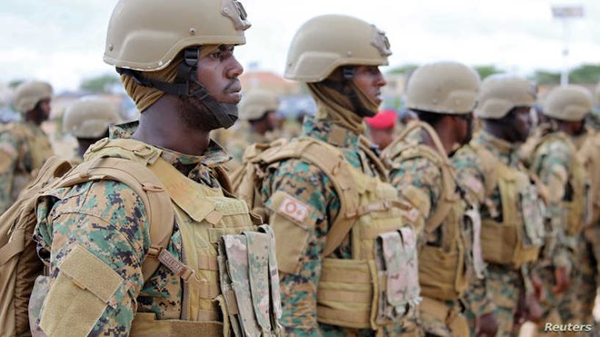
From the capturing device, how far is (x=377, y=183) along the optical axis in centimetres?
443

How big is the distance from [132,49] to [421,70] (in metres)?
3.76

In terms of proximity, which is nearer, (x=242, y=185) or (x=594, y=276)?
(x=242, y=185)

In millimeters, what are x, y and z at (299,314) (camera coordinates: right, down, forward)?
(-2, 734, 3924)

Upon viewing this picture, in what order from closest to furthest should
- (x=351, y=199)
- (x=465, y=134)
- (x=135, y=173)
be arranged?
(x=135, y=173), (x=351, y=199), (x=465, y=134)

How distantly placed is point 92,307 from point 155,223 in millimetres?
339

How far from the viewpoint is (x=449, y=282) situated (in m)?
5.39

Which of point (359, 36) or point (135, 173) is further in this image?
point (359, 36)

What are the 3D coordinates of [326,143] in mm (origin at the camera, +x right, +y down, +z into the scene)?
(155, -147, 4516)

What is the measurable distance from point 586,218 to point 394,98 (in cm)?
1777

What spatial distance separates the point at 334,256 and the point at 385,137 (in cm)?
592

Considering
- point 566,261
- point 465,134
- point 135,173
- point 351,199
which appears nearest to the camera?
point 135,173

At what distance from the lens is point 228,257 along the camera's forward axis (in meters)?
2.73

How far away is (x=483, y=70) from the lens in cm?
4722

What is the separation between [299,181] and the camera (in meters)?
4.07

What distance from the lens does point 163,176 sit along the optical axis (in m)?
2.72

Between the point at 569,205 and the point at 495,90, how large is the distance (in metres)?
2.31

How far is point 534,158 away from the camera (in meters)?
8.71

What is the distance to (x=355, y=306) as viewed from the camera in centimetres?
418

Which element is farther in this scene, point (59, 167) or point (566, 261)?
point (566, 261)

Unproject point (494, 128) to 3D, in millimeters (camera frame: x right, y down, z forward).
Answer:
(1739, -358, 7012)

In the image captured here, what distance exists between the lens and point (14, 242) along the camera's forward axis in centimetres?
257

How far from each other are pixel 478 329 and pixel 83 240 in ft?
14.5
